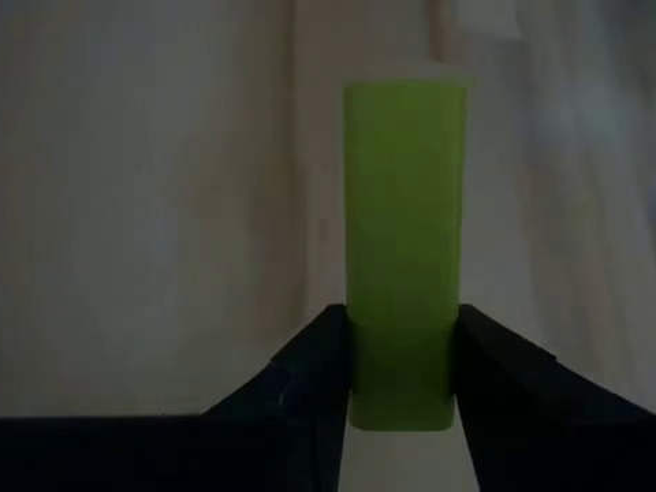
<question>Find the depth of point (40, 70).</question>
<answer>0.171 metres</answer>
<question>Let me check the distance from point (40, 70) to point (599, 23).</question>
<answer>0.306 metres</answer>
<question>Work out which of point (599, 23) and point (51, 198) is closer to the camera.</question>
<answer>Point (51, 198)</answer>
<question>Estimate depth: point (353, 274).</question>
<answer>0.090 metres</answer>
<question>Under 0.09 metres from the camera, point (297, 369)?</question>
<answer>Yes</answer>
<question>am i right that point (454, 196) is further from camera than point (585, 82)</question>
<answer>No</answer>
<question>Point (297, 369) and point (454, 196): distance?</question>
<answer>0.045 metres</answer>
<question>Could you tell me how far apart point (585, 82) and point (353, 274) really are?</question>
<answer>0.240 metres</answer>
